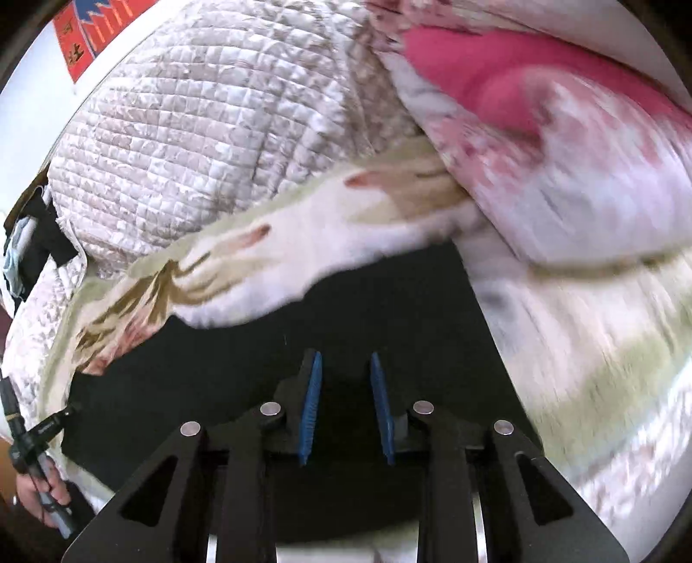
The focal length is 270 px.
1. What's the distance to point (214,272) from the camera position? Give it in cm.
32.4 centimetres
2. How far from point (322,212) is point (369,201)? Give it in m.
0.061 metres
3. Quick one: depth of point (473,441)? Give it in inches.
2.5 inches
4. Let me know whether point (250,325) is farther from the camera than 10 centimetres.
yes
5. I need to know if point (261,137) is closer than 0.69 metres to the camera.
yes
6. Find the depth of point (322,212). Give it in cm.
32.3 centimetres
